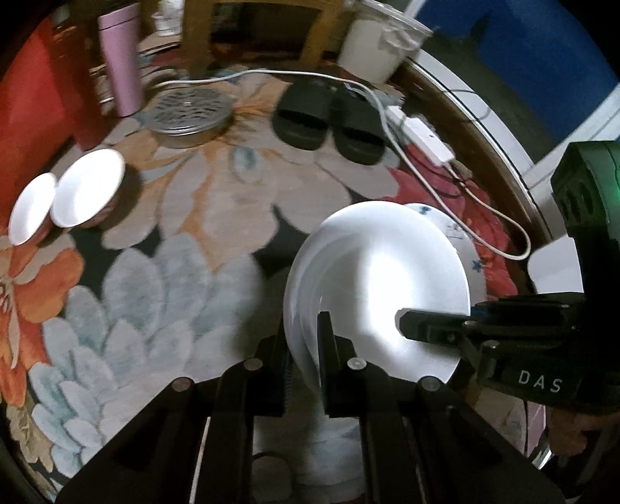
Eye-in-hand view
When you look at this photo, can you tell me which of the two, pixel [388, 329] or pixel [205, 97], is positioned farther away from the camera that took it? Pixel [205, 97].
Compute the depth of pixel [389, 344] in camera coordinates. Roughly is fine. 0.13 meters.
Under 0.16 meters from the camera, pixel [233, 73]? (Y/N) N.
How distant is pixel [281, 76] from pixel [201, 198]? Roughly is fine. 0.38 meters.
which one is more distant pixel [281, 76] or pixel [201, 198] Pixel [281, 76].
camera to pixel [463, 186] distance pls
Roughly is fine. 0.44 meters.
